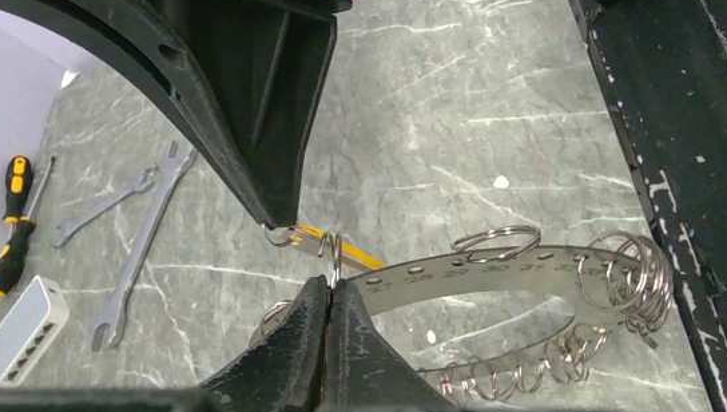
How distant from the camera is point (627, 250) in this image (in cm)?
30.5

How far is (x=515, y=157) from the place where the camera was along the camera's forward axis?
0.371m

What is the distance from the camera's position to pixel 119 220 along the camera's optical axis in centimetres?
60.5

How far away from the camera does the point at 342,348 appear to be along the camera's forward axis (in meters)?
0.095

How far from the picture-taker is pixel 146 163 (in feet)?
2.051

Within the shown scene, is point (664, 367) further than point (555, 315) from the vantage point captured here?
No

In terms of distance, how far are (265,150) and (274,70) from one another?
0.029 m

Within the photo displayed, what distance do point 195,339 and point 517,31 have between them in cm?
34.1

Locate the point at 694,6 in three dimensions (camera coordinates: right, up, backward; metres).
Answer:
(0.196, 0.118, -0.343)

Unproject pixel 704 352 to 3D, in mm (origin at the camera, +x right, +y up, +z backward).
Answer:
(160, -68, -267)

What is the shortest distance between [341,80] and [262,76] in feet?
1.004

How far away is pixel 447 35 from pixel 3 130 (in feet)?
2.111

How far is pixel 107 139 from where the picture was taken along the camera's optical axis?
2.304ft

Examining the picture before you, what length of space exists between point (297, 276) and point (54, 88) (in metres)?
0.653

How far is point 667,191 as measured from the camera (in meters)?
0.308

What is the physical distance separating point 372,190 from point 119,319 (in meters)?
0.274

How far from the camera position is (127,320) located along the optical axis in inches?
20.62

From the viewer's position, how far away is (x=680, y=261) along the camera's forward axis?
290 mm

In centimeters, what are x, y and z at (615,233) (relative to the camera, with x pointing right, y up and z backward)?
(13.8, -1.5, -31.5)

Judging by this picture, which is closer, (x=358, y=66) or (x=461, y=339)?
(x=461, y=339)

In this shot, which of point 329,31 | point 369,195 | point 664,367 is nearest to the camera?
point 329,31

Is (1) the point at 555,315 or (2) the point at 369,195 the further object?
(2) the point at 369,195

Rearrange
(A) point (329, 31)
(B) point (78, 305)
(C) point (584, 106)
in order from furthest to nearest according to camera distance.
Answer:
(B) point (78, 305) → (C) point (584, 106) → (A) point (329, 31)
